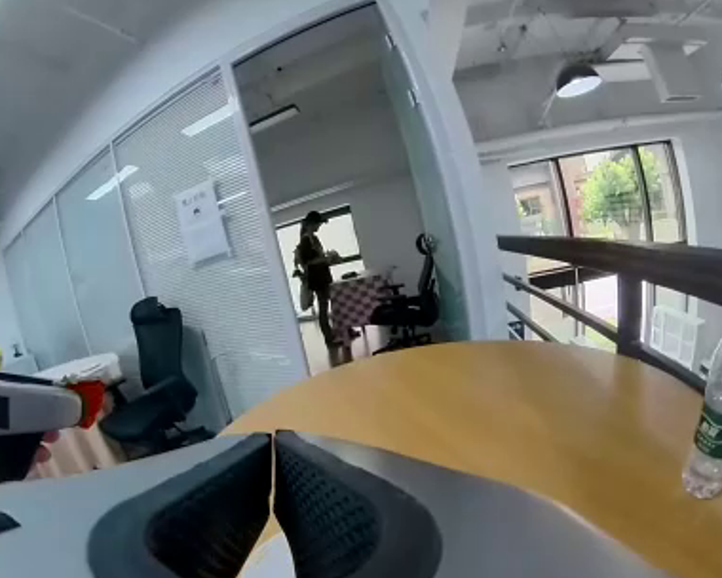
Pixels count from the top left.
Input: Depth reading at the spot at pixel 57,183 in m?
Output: 1.6 m
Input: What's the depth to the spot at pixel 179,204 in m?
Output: 1.5 m
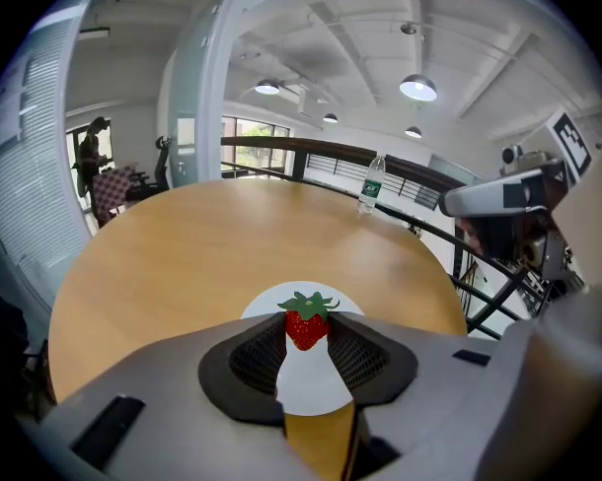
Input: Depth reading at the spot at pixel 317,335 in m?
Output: 0.1 m
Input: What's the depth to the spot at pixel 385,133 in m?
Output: 4.3 m
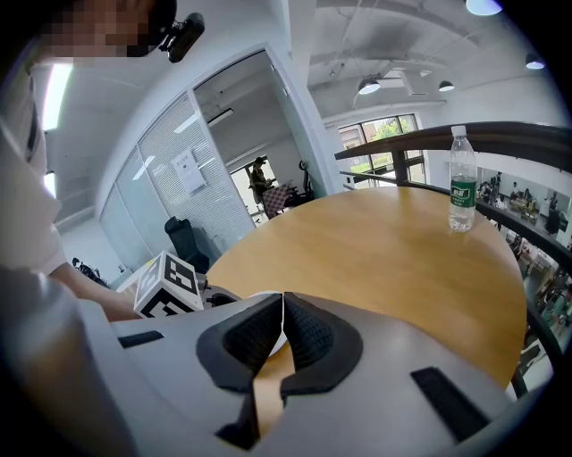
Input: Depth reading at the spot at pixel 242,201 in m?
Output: 1.4 m
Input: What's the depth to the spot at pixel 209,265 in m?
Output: 1.7 m
